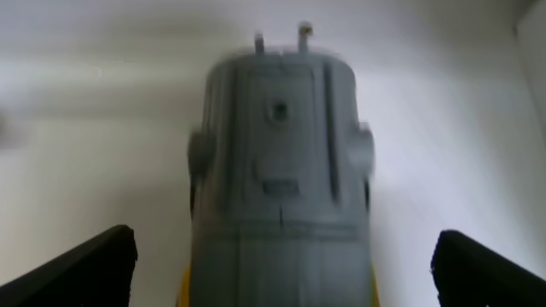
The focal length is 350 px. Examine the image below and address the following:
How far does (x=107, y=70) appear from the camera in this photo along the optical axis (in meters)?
0.162

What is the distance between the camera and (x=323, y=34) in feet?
0.563

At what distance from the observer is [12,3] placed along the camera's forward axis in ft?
0.578

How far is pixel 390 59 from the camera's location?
0.166 m

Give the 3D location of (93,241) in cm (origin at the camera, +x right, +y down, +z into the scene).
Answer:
(-4.5, 2.2, 8.7)

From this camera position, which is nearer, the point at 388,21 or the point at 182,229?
the point at 182,229

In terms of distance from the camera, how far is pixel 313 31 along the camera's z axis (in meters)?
0.172

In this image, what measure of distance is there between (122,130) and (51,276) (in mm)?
92

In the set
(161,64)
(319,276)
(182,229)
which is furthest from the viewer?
(161,64)

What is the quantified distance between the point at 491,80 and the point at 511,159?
0.126 feet

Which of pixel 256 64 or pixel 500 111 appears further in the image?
pixel 500 111

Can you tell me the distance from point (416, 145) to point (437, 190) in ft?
0.068

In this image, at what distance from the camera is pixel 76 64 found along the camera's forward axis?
16.3 centimetres

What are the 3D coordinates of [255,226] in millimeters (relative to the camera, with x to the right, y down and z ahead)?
(-4, 15, 71)

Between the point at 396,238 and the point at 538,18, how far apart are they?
0.124 metres

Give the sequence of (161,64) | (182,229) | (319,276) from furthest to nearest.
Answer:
(161,64) → (182,229) → (319,276)

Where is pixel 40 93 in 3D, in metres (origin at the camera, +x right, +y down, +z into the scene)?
(-0.108, -0.028, 0.158)

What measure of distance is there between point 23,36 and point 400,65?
186 mm

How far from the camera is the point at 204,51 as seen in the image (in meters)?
0.167

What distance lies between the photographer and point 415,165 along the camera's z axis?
148 millimetres

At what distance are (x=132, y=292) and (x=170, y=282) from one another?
0.014 meters

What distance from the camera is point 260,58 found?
0.089 metres
